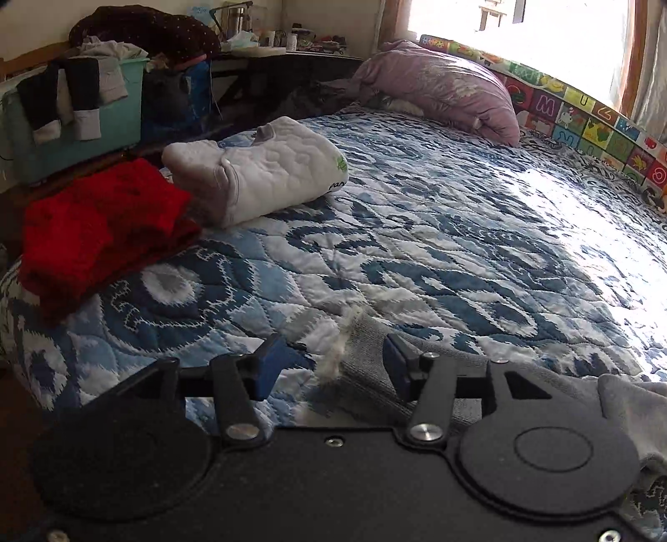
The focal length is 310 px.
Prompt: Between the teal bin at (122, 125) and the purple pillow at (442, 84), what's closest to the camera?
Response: teal bin

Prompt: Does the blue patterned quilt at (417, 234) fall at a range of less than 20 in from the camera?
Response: Yes.

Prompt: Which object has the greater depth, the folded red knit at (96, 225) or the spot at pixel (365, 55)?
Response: spot at pixel (365, 55)

